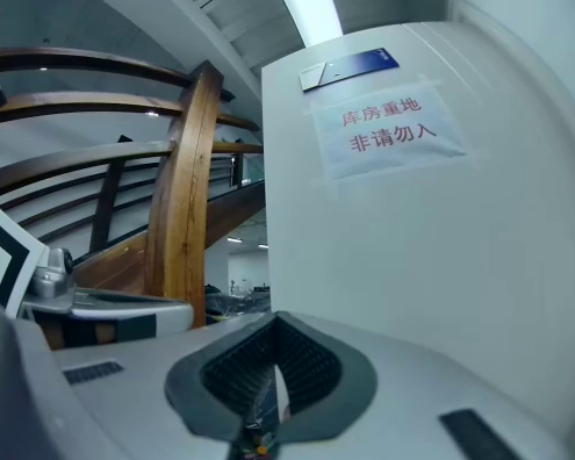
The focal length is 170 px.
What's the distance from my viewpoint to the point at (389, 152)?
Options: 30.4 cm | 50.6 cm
30.4 cm
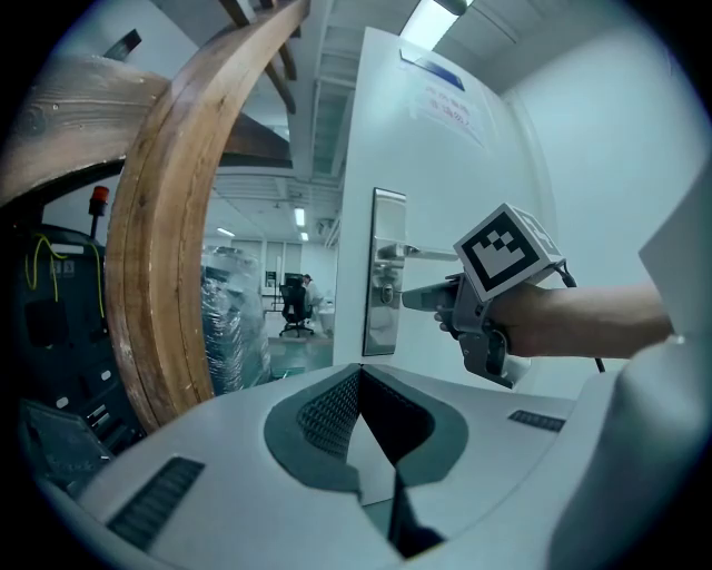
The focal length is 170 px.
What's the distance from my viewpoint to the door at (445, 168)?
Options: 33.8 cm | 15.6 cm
33.8 cm
